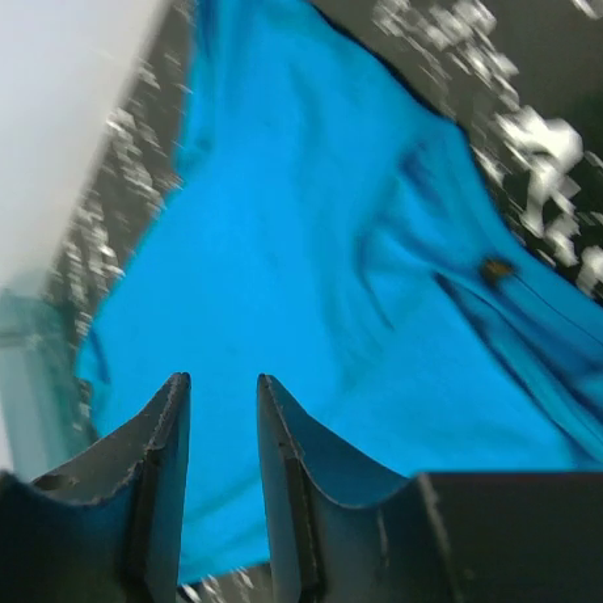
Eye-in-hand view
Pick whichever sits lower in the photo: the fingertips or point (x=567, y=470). point (x=567, y=470)
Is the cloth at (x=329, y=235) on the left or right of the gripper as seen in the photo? right
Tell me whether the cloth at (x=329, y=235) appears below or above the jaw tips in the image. above
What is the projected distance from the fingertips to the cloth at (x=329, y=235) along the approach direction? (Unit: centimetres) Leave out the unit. 18.6
